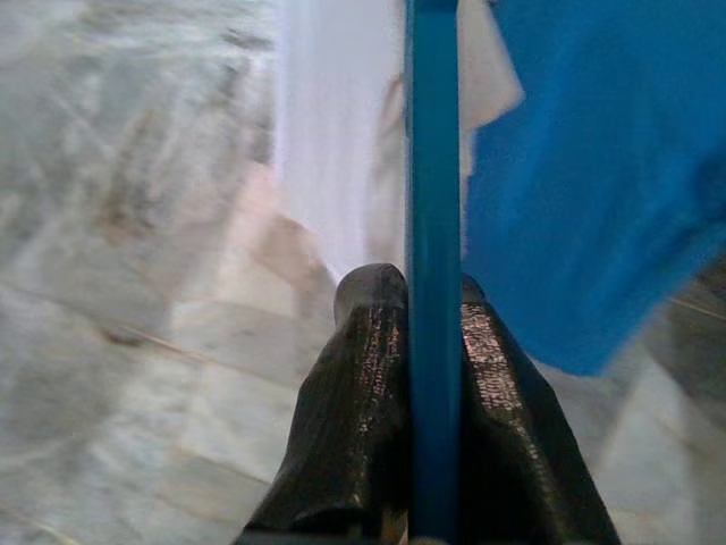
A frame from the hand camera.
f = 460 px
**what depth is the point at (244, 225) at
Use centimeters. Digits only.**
101.9

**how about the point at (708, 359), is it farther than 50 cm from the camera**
yes

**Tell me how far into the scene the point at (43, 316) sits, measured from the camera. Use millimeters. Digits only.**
889

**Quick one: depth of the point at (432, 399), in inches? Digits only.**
2.4

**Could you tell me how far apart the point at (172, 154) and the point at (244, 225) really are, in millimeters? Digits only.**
307

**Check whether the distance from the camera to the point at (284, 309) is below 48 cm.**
no

